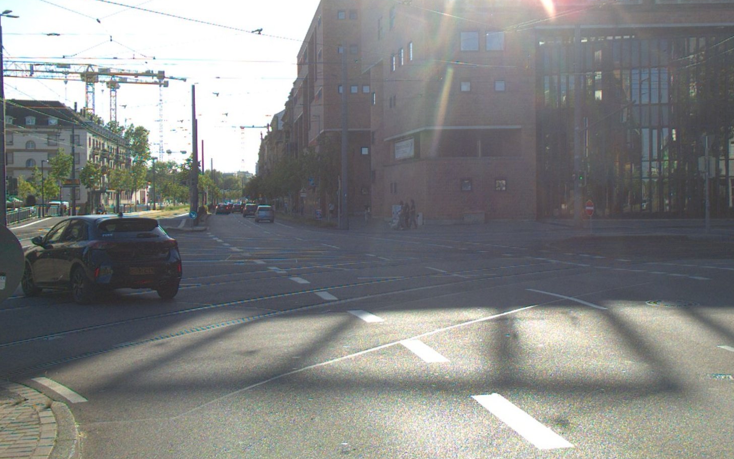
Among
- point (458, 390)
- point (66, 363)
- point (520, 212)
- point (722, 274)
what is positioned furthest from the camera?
point (520, 212)

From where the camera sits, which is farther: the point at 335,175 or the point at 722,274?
the point at 335,175

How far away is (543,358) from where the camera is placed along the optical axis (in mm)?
8131

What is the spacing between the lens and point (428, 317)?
11.1 meters

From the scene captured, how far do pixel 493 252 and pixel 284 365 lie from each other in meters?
17.3

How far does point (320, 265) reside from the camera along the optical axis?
2121 centimetres

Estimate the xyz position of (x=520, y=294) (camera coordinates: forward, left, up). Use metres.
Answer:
(13.40, -2.52, -1.03)

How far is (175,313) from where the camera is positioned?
1277 centimetres

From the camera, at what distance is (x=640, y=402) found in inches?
251

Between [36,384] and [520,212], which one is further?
[520,212]

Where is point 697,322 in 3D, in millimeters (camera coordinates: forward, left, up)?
(10345, -4237, -1132)

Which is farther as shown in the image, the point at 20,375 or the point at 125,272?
the point at 125,272

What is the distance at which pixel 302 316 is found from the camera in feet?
40.0

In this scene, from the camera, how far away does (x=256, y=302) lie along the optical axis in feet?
45.4

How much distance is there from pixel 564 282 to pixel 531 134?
4246cm

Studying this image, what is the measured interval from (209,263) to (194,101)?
129 feet

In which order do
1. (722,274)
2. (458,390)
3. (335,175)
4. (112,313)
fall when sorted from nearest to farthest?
(458,390), (112,313), (722,274), (335,175)

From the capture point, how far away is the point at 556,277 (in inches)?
654

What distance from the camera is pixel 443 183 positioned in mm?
57053

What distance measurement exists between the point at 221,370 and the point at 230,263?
15.1 meters

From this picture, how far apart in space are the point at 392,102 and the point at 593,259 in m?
45.6

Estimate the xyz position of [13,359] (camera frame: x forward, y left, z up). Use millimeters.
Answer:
(9151, 3849, -1345)

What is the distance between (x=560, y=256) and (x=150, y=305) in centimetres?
1275
